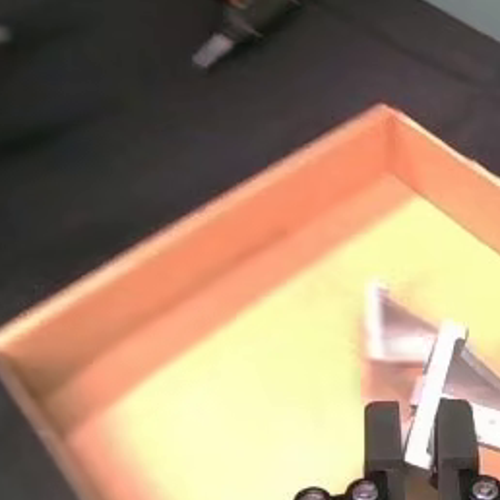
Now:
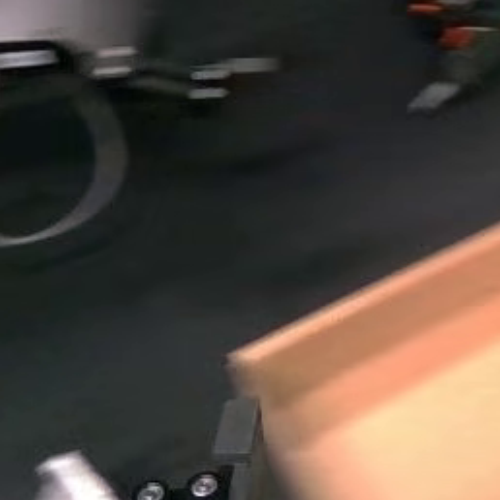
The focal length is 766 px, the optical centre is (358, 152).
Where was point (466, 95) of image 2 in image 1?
[244, 47]
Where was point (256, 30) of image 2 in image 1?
[22, 1]
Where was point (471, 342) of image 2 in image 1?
[254, 291]
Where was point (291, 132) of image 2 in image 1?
[62, 104]
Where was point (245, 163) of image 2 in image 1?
[10, 142]
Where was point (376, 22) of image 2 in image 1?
out of view
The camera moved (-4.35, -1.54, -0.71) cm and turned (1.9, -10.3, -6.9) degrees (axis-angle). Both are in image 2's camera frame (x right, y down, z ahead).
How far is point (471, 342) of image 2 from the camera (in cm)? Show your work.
In image 1: (254, 291)
Lens distortion: small
Corrected for the turn = (254, 291) rotated by (-1.9, 10.3, 6.9) degrees = (374, 311)
Shift in x = 374 - 471 = -97 px
Pixels from centre = 374 - 358 = 16 px
Depth = (focal length * move right - pixels from centre * move ahead) / shift = (766 * (-4.35) - 16 * (-0.71)) / (-97) = (-3332.1 - (-11.36)) / (-97) = -3320.74 / (-97) = 34.2 cm
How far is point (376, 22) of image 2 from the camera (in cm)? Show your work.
In image 1: out of view, so can't triangulate
Depth ≈ 54.6 cm
